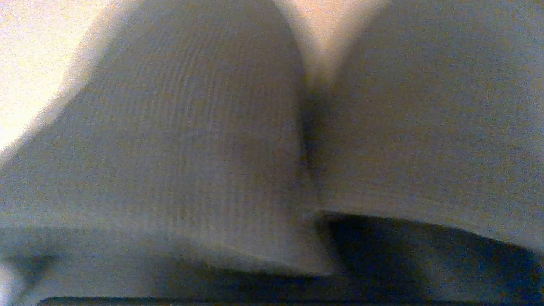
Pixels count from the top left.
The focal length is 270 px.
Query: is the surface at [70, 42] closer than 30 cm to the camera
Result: Yes
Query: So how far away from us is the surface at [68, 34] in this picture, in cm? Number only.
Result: 12.8
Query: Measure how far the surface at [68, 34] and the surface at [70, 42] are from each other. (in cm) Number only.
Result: 0.4
